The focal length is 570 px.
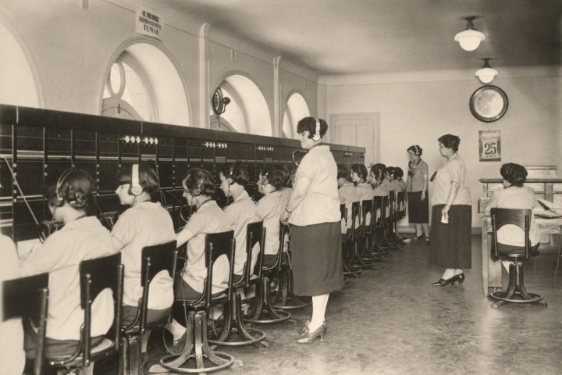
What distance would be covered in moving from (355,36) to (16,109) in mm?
5398

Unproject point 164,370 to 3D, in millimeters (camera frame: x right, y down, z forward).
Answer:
(-726, 1139, 3576)

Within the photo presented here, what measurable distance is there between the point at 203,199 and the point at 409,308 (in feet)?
7.86

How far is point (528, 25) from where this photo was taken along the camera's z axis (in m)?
7.26

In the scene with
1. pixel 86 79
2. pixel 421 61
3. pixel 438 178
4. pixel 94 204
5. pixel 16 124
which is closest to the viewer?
pixel 16 124

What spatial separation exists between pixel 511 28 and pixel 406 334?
488 centimetres

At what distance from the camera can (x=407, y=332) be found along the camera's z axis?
4410 millimetres

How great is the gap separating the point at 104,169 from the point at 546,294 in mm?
4401

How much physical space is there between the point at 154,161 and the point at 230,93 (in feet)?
14.1

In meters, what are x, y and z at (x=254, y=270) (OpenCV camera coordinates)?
(-0.20, 0.62, 4.26)

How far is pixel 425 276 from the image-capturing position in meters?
6.66

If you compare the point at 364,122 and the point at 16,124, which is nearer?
the point at 16,124

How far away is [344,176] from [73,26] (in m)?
3.41

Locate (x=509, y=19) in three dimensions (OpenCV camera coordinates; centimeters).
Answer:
(277, -203, 698)

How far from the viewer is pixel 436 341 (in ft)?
13.7

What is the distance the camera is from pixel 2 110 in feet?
10.5

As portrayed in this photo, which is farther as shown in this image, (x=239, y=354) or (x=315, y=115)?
(x=315, y=115)

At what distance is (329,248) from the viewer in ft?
13.7

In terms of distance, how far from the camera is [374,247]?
846cm

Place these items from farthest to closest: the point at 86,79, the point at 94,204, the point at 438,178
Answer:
the point at 438,178
the point at 86,79
the point at 94,204

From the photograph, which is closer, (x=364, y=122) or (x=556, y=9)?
(x=556, y=9)

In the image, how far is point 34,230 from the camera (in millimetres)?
3373

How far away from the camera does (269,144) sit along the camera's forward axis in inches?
275
